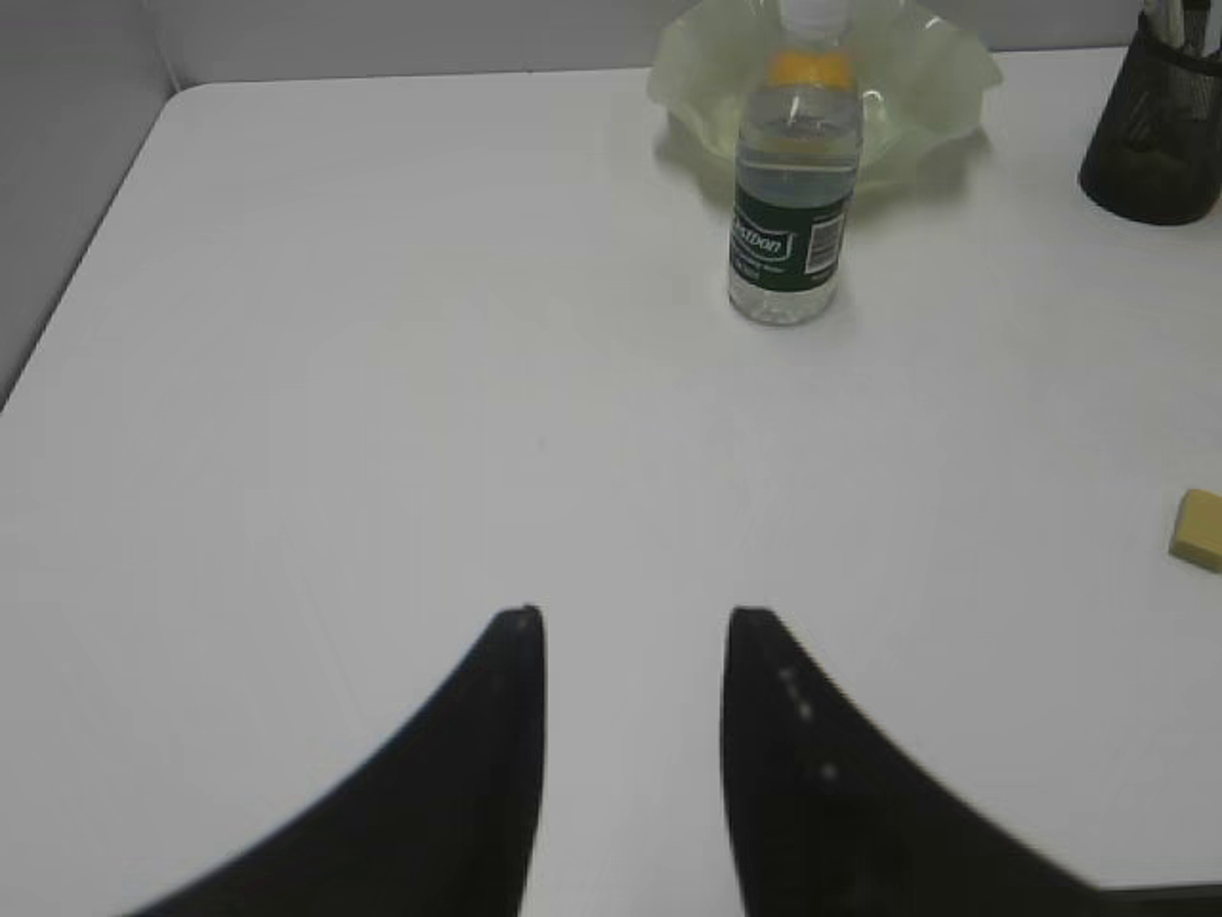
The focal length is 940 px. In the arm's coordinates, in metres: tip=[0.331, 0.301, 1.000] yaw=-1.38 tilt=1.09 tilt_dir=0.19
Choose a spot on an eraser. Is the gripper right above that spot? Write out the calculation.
Eraser: at (1196, 532)
Going straight down, the gripper lands: below the image
Offset right in the image ~ 0.245 m
Offset up in the image ~ 0.178 m
Image right, in the arm's axes = (cos(yaw), sin(yaw)) = (cos(-1.38), sin(-1.38)) = (0.190, -0.982)
Image up, in the arm's axes = (-sin(yaw), cos(yaw)) = (0.982, 0.190)
Move = offset right * image right + offset up * image up = 0.245 * (0.190, -0.982) + 0.178 * (0.982, 0.190) = (0.221, -0.207) m
New position = tip + move = (0.331, 0.301) + (0.221, -0.207) = (0.552, 0.094) m
Length of the move = sqrt(0.221**2 + (-0.207)**2) = 0.303 m
Lined up (within 0.02 m)? 0.303 >= 0.02, so no
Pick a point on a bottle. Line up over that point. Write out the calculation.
Bottle: at (795, 182)
Going straight down, the gripper lands: below the image
Offset right in the image ~ 0.082 m
Offset up in the image ~ 0.321 m
Image right, in the arm's axes = (cos(yaw), sin(yaw)) = (cos(-1.38), sin(-1.38)) = (0.190, -0.982)
Image up, in the arm's axes = (-sin(yaw), cos(yaw)) = (0.982, 0.190)
Move = offset right * image right + offset up * image up = 0.082 * (0.190, -0.982) + 0.321 * (0.982, 0.190) = (0.331, -0.020) m
New position = tip + move = (0.331, 0.301) + (0.331, -0.020) = (0.662, 0.281) m
Length of the move = sqrt(0.331**2 + (-0.020)**2) = 0.332 m
Lined up before moving (within 0.02 m)? 0.332 >= 0.02, so no
